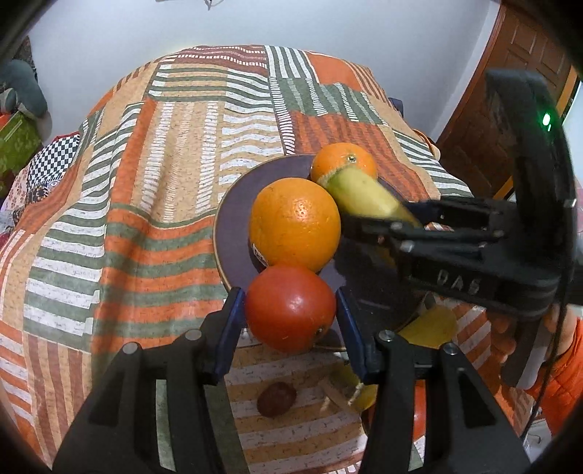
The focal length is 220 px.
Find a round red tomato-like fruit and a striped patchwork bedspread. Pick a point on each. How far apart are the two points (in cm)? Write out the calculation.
Round red tomato-like fruit: at (290, 306), depth ≈ 9.6 cm
Striped patchwork bedspread: at (108, 260), depth ≈ 11.7 cm
Difference in the image plane ≈ 12.9 cm
Depth difference = 11.7 - 9.6 = 2.1 cm
Straight-line distance = √(difference in the image plane² + depth difference²) = √(12.9² + 2.1²) = 13.1 cm
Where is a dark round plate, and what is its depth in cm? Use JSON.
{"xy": [389, 305], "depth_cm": 15.9}
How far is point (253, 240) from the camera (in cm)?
14.1
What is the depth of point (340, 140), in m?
0.287
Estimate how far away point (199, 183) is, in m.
0.213
